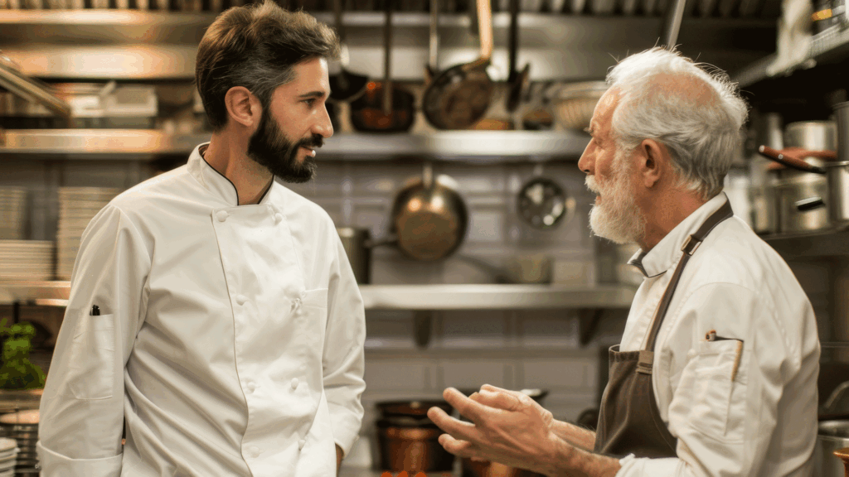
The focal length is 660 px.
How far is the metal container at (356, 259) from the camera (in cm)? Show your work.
Endpoints: (346, 226), (368, 283)
Actual span ≈ 22.8 cm
Span in pixels = sqrt((368 - 346)^2 + (283 - 226)^2) = 61 px
Distance = focal length * actual span / span in pixels = 660 * 22.8 / 61 = 246.7 cm
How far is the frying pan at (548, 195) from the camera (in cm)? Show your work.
Endpoints: (534, 170), (573, 212)
Actual span ≈ 24.9 cm
Span in pixels = sqrt((573 - 534)^2 + (212 - 170)^2) = 57 px
Distance = focal length * actual span / span in pixels = 660 * 24.9 / 57 = 288.3 cm
